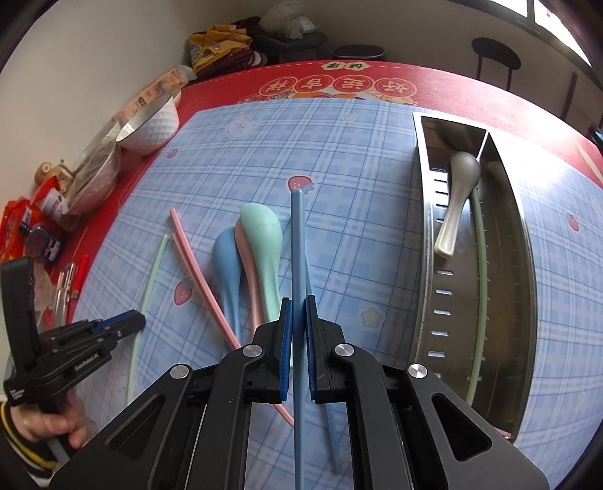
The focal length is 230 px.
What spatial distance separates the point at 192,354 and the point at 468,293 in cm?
23.5

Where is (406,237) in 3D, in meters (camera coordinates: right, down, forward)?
(0.090, -0.011, 0.177)

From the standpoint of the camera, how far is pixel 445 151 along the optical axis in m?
0.204

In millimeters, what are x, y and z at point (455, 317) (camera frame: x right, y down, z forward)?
(117, 50, 138)

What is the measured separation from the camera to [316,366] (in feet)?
0.227

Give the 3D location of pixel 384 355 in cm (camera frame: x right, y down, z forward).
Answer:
(6.1, 7.3, 14.3)

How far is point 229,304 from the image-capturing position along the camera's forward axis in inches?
7.11

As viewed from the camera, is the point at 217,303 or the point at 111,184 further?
the point at 111,184

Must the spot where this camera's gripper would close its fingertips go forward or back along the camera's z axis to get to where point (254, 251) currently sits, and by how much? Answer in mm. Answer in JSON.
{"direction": "forward", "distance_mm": 52}

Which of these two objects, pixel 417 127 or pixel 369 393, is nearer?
pixel 369 393

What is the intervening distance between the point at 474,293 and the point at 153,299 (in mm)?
302

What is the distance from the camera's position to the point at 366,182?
21.1 cm

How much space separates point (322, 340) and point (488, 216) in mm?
197

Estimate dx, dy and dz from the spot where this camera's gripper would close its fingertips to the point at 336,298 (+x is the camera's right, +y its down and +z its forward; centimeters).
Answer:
(2.8, -0.1, 4.1)

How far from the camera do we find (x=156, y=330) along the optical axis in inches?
7.68

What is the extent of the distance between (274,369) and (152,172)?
40.6cm

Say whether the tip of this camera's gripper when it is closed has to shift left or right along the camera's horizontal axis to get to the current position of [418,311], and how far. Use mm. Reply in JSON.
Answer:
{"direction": "right", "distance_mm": 67}

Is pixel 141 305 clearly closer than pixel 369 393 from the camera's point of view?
No

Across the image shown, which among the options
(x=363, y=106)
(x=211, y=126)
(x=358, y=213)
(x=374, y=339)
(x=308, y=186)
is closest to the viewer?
(x=374, y=339)

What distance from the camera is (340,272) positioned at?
0.179m

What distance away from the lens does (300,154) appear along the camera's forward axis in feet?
0.823

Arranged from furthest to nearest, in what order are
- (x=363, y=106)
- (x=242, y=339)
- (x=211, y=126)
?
(x=211, y=126) > (x=363, y=106) > (x=242, y=339)

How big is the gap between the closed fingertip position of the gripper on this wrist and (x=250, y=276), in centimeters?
6.7

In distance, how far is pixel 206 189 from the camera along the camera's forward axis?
0.870 ft

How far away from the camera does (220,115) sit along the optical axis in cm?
35.8

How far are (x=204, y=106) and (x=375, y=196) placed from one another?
439 millimetres
